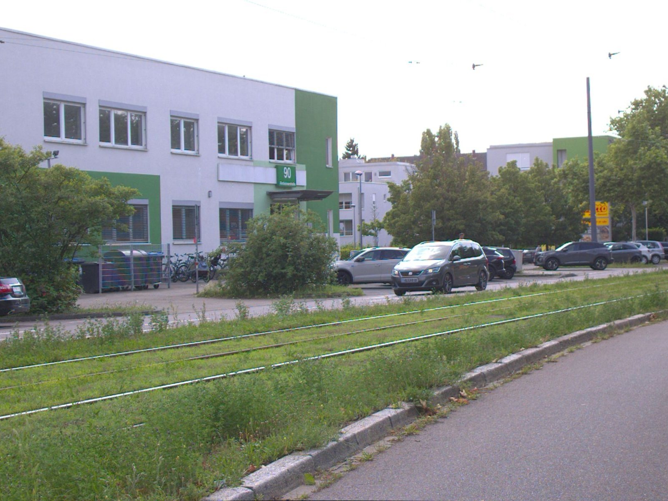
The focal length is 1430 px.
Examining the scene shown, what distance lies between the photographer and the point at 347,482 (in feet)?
28.2

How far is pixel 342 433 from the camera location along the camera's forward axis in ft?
31.1

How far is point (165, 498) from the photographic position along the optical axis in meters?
7.13

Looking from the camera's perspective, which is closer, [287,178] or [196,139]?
[196,139]

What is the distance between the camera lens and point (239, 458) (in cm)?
871

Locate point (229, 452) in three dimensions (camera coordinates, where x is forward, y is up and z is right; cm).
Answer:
(852, -120, -62)

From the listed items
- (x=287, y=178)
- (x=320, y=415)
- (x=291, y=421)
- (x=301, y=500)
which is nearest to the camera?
(x=301, y=500)

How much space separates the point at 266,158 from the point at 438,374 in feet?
180

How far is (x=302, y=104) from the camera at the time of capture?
70901mm

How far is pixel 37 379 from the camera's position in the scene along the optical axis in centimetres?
1622

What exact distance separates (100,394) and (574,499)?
699 cm

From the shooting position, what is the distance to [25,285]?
30036mm

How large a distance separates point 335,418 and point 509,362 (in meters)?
5.48

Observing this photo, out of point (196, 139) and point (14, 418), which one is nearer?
point (14, 418)

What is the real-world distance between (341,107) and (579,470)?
6675 centimetres

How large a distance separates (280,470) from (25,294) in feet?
73.1

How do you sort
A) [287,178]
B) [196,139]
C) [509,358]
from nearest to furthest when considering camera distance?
[509,358], [196,139], [287,178]

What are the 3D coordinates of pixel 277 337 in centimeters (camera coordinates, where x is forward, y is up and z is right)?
(2307, -139, -92)

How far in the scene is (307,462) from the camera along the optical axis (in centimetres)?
875

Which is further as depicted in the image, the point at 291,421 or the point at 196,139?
the point at 196,139

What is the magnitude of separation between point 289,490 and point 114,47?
49117 mm

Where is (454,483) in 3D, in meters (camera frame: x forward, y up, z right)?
(8.70, -1.40, 0.73)

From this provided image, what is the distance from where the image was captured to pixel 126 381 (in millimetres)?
15766
